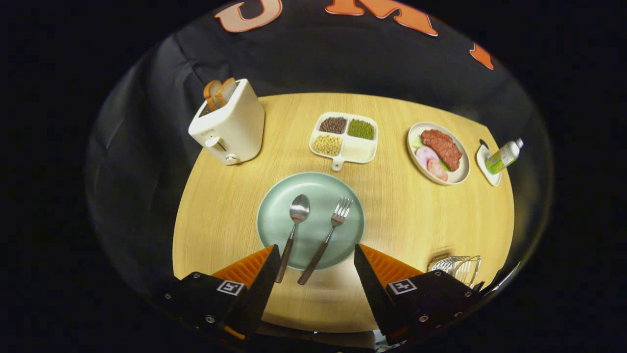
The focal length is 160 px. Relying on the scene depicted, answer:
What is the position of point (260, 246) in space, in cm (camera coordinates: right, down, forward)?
(-12.1, 15.5, 29.9)

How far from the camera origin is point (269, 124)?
0.45 m

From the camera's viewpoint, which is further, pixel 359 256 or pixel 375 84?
pixel 375 84

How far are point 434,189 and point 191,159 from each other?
1.12 m

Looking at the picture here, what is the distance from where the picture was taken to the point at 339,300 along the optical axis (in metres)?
0.24

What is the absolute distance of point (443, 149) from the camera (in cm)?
31.6

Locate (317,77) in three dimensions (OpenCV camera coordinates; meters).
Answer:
(-0.003, -0.480, 0.506)

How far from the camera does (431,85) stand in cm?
37.7

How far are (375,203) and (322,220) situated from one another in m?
0.12

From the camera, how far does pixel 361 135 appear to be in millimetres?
378

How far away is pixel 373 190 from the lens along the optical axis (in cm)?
33.0

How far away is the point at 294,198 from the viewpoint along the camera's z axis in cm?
32.9

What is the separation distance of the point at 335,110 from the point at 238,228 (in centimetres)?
46.1

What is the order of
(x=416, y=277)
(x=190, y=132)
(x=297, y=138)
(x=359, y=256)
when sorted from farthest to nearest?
(x=297, y=138) → (x=190, y=132) → (x=359, y=256) → (x=416, y=277)

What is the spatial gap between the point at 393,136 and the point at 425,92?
34.9 cm

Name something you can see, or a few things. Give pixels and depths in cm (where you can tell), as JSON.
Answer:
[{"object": "white toaster", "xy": [230, 125], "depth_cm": 26.0}, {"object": "fork", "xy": [329, 233], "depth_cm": 29.4}, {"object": "pale green plate", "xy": [279, 206], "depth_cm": 32.3}, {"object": "wire cutlery holder", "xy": [458, 267]}, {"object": "spoon", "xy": [294, 226], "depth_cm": 29.8}, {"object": "green bottle", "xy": [502, 157]}]

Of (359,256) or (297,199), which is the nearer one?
(359,256)

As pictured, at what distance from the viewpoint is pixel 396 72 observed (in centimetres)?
38.8
